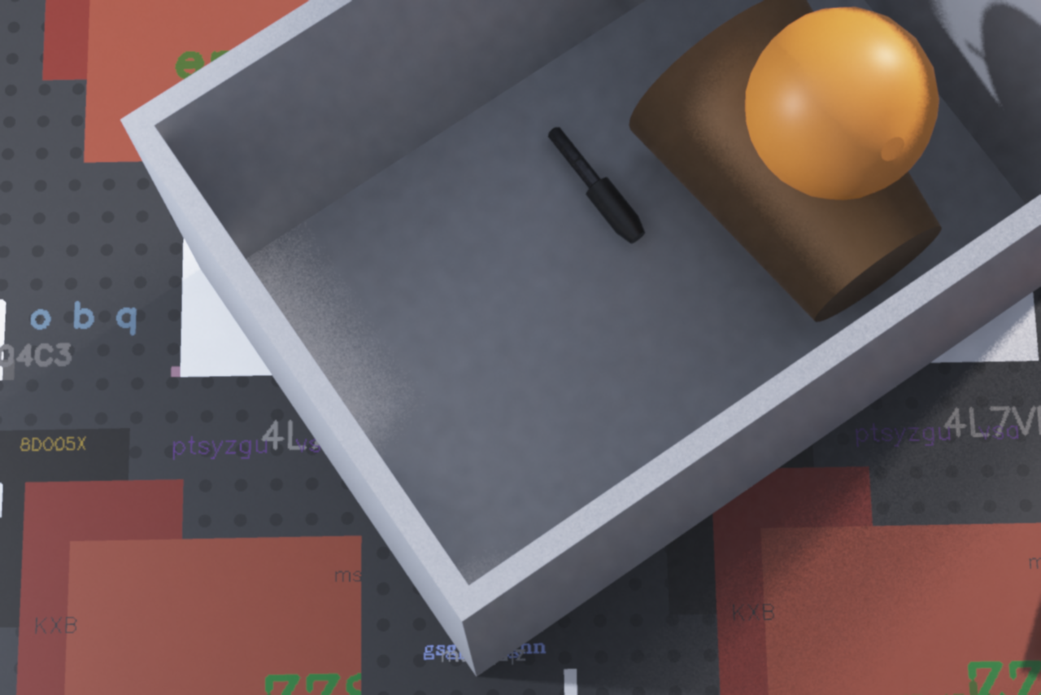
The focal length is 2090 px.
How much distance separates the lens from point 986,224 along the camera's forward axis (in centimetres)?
85.1

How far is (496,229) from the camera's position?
852 mm

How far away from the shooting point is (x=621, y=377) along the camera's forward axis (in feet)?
2.743

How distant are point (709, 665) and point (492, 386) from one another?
0.139 meters

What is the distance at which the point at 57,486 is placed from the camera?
0.829m

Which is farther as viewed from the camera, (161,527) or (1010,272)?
(161,527)

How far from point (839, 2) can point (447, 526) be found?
0.275 meters

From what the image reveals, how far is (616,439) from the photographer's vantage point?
830 mm

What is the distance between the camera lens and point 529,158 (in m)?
0.860

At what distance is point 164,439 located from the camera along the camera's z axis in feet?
2.736

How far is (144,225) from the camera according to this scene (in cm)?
85.7

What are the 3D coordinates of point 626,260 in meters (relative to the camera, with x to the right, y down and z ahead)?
(0.043, -0.035, 0.848)

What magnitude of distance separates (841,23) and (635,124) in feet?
0.376

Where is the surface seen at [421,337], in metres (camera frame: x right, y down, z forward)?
(-0.040, -0.004, 0.841)

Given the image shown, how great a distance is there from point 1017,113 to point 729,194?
11.9cm

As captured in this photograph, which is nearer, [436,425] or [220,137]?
[220,137]

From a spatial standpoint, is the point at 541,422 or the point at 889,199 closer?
the point at 889,199
